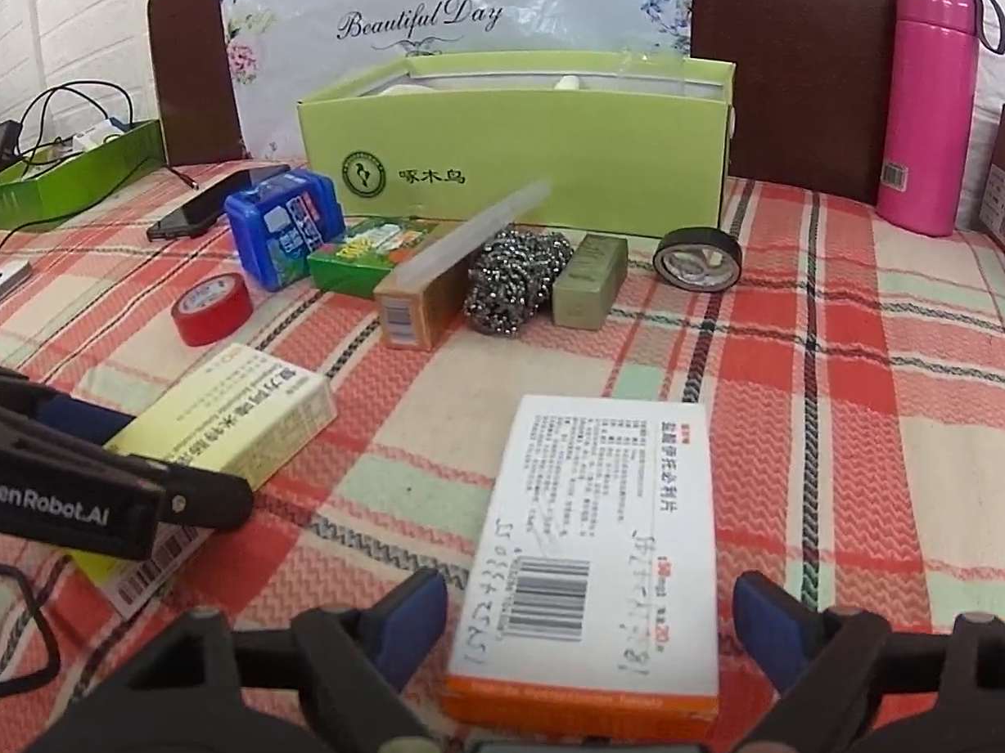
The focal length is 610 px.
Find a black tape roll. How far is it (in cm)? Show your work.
Position in the image: (692, 246)
Edge pixels: (654, 256), (742, 262)
Span in pixels = sqrt((742 - 654)^2 + (262 - 256)^2) = 88 px
True span ≈ 4.5 cm
Distance = focal length * true span / span in pixels = 610 * 4.5 / 88 = 31.2 cm
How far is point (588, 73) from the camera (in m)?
0.420
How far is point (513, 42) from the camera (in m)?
0.429
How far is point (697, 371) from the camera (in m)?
0.258
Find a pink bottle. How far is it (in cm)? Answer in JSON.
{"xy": [938, 10], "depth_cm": 28.1}
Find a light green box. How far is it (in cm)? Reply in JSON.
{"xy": [628, 150], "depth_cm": 31.4}
